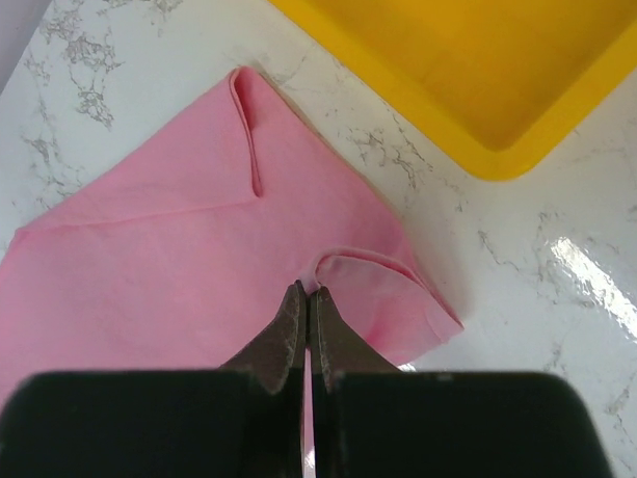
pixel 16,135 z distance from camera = 15.5 in
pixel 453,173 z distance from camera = 9.0 in
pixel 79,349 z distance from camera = 14.7 in
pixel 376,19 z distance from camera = 9.4 in
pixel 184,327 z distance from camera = 12.5 in
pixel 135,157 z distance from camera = 12.8 in
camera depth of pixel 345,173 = 10.0 in
